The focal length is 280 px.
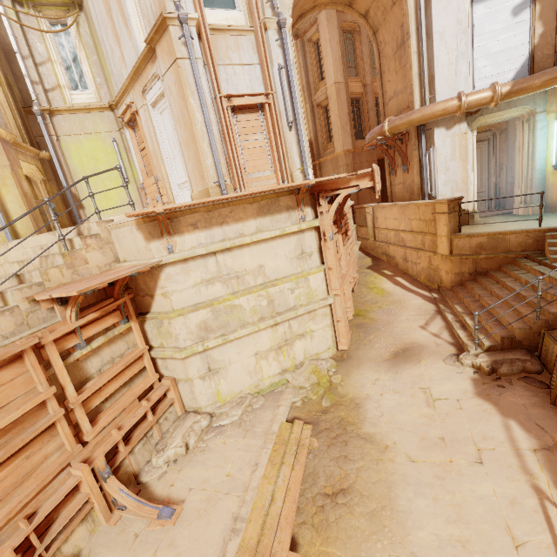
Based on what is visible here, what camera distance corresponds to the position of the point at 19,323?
4469 mm

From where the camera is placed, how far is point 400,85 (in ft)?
35.1

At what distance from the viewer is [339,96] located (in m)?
17.4

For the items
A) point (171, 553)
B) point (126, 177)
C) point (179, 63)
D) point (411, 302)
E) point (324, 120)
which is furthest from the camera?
point (324, 120)

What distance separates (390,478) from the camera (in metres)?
4.99

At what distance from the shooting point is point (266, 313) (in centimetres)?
722

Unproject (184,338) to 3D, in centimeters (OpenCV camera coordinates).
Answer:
(-219, 141, 647)

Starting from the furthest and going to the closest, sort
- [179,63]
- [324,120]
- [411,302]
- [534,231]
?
[324,120] → [411,302] → [534,231] → [179,63]

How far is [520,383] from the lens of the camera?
5.75 meters

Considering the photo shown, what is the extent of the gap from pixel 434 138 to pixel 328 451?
10.4m

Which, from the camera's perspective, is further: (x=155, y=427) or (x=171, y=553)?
(x=155, y=427)

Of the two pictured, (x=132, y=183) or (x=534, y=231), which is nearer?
(x=534, y=231)

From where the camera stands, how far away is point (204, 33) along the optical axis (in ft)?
24.1

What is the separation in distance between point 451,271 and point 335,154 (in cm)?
1243

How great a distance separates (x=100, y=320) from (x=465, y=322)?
898 cm

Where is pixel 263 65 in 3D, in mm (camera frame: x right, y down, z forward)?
(-446, -6232, 8156)

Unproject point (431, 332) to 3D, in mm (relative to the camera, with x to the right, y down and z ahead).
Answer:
(4405, 1569, 8031)

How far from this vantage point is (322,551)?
4.29m

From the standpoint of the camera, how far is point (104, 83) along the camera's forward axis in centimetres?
1111

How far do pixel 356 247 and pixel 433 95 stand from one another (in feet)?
21.2

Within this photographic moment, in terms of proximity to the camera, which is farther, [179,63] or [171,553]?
[179,63]

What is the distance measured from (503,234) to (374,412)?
6.58m

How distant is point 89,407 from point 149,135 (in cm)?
884
